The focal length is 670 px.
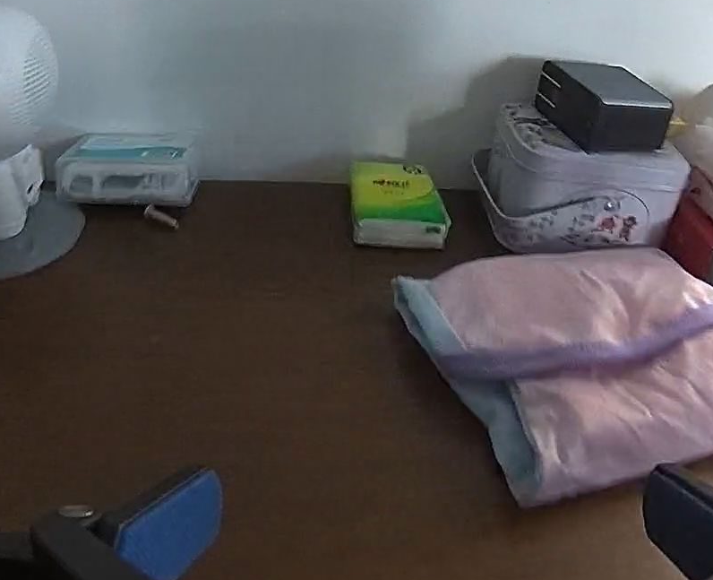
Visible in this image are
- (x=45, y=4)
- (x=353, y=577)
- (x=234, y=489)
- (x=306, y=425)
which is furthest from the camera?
(x=45, y=4)

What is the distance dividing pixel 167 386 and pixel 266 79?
195 millimetres

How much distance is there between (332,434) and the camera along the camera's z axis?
10.05 inches

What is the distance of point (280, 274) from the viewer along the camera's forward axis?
332mm

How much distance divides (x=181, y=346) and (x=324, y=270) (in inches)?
3.39

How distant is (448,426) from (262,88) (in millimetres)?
227

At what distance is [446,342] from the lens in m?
0.270

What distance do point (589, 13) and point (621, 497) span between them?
10.75 inches

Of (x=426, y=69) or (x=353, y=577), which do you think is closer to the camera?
(x=353, y=577)

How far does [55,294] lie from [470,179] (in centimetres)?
25.5

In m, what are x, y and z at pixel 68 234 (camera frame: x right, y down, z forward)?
(-0.158, -0.030, 0.341)

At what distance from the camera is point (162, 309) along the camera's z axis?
30.4 centimetres

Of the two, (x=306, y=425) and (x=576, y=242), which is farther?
(x=576, y=242)

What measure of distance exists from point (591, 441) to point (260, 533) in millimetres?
120

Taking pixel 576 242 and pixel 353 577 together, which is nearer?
pixel 353 577

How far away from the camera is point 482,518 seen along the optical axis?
227 millimetres

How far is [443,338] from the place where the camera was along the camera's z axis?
0.895ft

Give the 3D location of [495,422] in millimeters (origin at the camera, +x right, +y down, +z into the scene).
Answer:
(53, 51, 248)

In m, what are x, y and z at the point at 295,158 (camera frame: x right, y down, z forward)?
(-0.039, -0.081, 0.407)

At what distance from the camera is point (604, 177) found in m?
0.332

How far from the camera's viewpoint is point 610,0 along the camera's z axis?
0.348 m

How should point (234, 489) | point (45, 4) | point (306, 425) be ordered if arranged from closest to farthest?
point (234, 489), point (306, 425), point (45, 4)

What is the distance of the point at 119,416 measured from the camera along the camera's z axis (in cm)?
25.3
